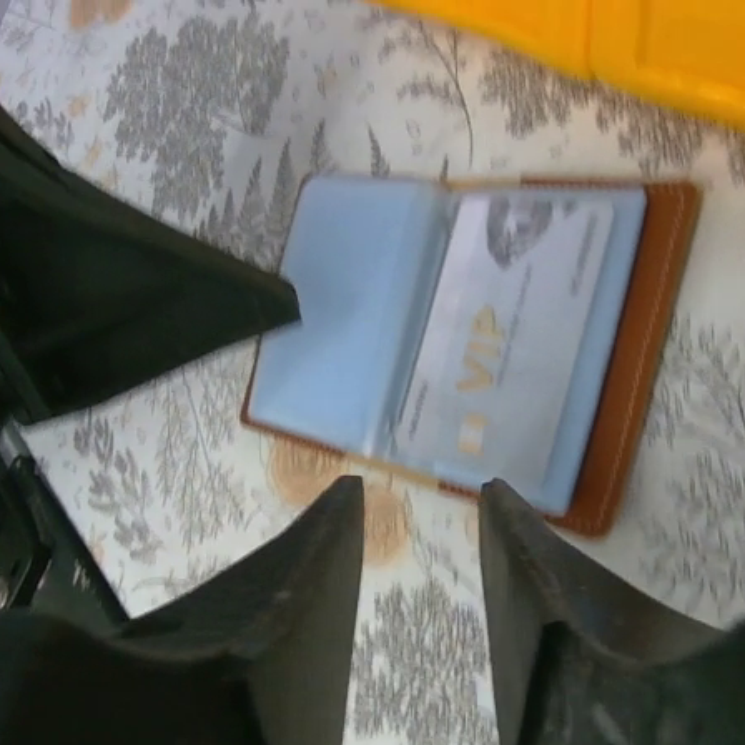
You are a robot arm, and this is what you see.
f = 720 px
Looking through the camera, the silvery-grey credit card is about 8.6 inches away.
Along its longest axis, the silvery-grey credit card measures 3.4 inches.
